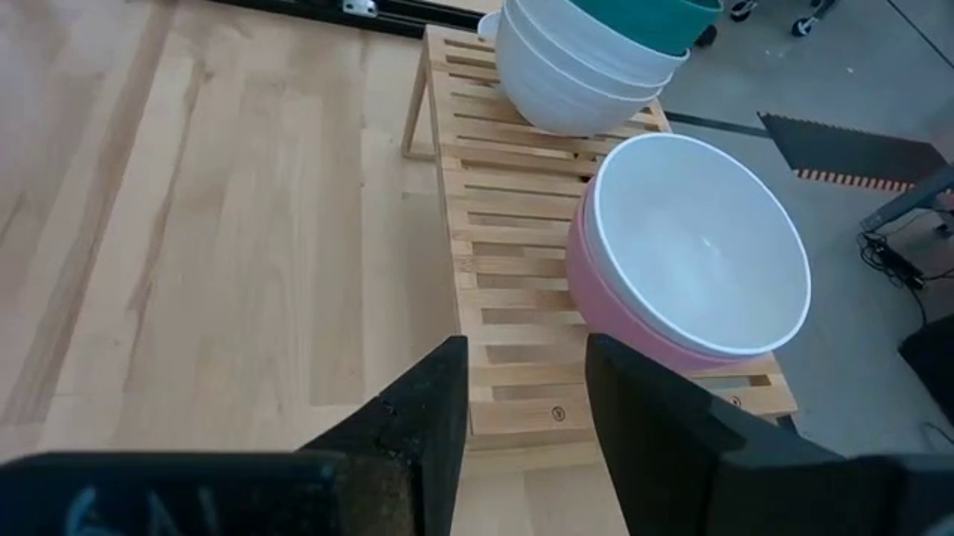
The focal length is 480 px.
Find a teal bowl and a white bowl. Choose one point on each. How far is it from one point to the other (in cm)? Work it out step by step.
Teal bowl: pixel (664, 23), depth ≈ 32.3 cm
White bowl: pixel (696, 250), depth ≈ 33.6 cm
Offset across the image ≈ 15.6 cm
Depth offset = 33.6 - 32.3 = 1.3 cm
Distance = √(offset across the image² + depth offset²) = √(15.6² + 1.3²) = 15.7 cm
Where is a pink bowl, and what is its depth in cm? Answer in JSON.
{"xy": [611, 319], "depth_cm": 27.6}
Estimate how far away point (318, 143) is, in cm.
57.2
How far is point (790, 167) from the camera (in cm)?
245.4
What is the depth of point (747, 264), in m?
0.320
